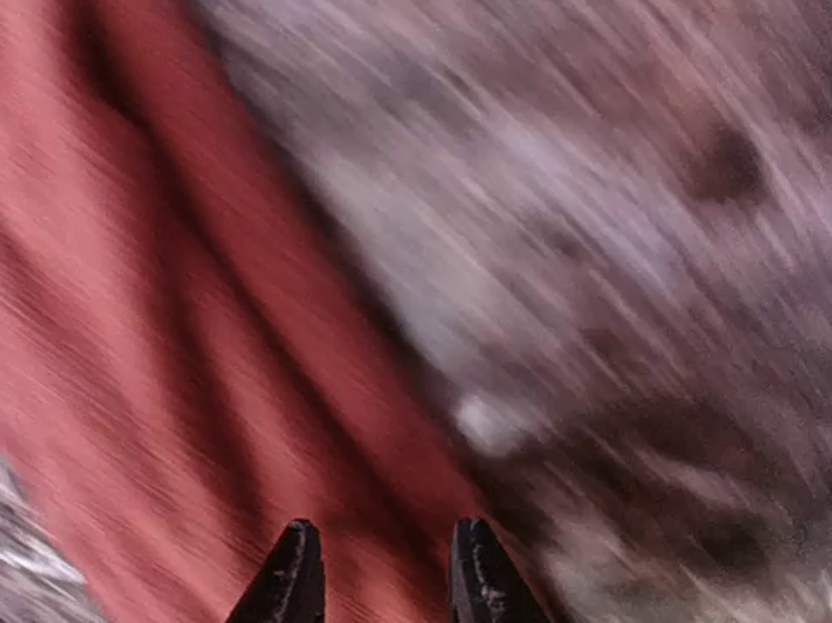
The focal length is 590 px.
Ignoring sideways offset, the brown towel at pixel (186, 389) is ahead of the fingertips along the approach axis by 1in.
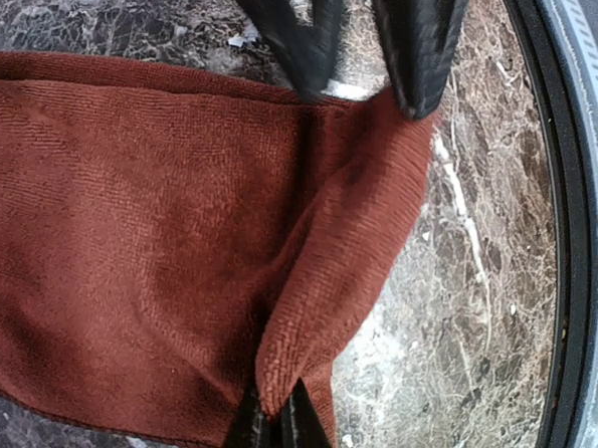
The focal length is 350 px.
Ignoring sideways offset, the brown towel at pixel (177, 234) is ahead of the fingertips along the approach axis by 1in.
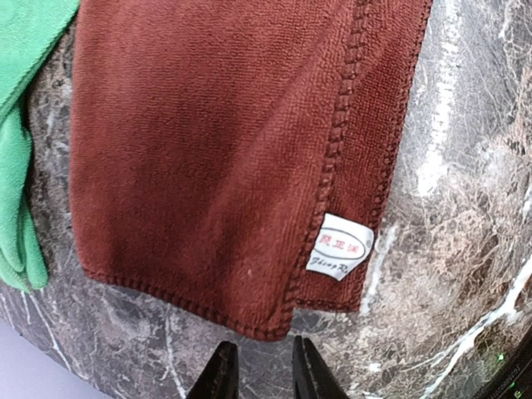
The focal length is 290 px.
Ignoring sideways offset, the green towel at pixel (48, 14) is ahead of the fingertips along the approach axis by 3in.
